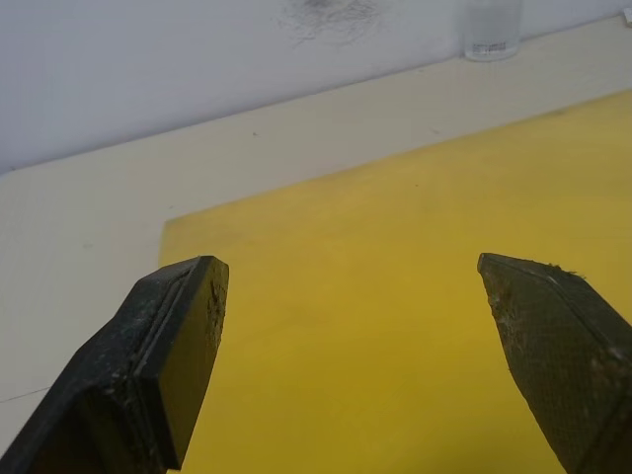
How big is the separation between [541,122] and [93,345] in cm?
36.2

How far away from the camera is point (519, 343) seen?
0.08 metres

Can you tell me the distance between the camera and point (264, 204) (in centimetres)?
29.9

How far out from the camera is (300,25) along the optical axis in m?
0.49

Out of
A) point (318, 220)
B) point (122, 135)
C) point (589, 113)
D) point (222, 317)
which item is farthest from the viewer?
point (122, 135)

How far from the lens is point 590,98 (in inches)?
13.62

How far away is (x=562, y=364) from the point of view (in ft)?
0.23

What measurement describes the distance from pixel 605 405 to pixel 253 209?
0.26 metres

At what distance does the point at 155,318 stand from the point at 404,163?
272mm

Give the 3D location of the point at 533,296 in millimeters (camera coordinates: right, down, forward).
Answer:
(44, 12, 78)

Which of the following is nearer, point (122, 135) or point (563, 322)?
point (563, 322)

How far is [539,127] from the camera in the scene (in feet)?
1.04

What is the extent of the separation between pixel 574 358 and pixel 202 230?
0.26m

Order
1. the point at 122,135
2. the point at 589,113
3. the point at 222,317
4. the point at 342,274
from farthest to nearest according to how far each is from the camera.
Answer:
the point at 122,135 > the point at 589,113 > the point at 342,274 > the point at 222,317

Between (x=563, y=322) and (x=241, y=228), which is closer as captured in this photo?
(x=563, y=322)

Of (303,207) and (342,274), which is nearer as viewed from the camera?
(342,274)

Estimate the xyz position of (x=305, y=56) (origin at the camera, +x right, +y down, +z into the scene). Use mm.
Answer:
(-14, -240, 514)

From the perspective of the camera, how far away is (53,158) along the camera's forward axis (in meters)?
0.52

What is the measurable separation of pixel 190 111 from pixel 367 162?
307mm

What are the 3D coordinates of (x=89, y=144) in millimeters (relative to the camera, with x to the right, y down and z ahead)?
(-304, -125, 516)

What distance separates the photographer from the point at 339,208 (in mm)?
274

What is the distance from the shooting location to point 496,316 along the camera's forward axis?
96 millimetres

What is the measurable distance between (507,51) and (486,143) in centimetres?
27.4
